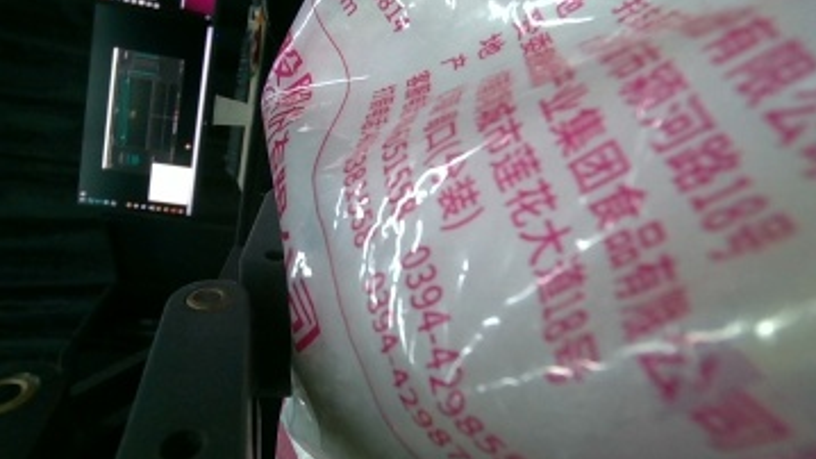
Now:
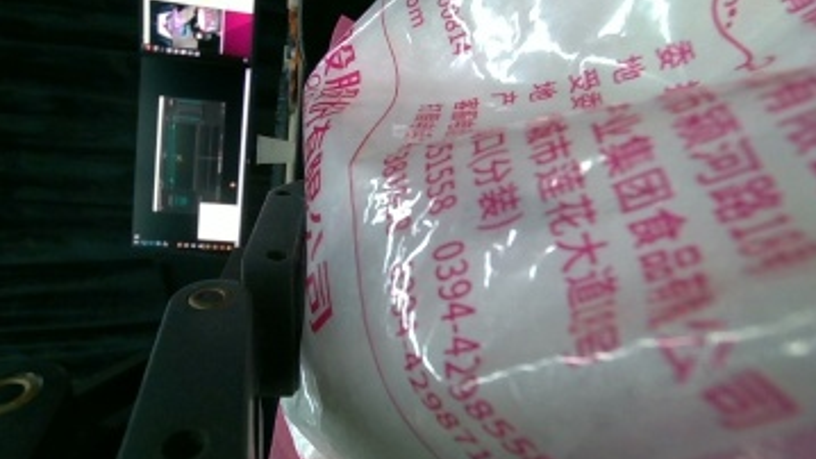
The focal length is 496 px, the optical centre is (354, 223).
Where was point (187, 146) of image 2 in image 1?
[141, 103]
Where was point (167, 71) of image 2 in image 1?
[123, 22]
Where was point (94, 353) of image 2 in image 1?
[33, 313]
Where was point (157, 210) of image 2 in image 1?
[107, 167]
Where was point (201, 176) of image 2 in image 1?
[154, 135]
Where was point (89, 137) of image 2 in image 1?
[36, 86]
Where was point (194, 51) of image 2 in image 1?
[153, 2]
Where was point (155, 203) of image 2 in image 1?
[105, 160]
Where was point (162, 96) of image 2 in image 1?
[116, 48]
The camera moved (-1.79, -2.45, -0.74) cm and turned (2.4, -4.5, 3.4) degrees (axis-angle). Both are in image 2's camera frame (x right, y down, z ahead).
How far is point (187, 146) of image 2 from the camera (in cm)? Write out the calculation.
Match in image 1: (141, 103)
Lens distortion: small
Corrected for the turn = (141, 103) rotated by (-2.4, 4.5, -3.4) degrees = (181, 139)
Disparity in y = 139 - 146 = -7 px, too small to triangulate
Estimated depth: about 172.6 cm
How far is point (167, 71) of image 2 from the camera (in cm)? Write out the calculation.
Match in image 1: (123, 22)
Lens distortion: small
Corrected for the turn = (123, 22) rotated by (-2.4, 4.5, -3.4) degrees = (162, 64)
Disparity in y = 64 - 71 = -7 px, too small to triangulate
Estimated depth: about 169.0 cm
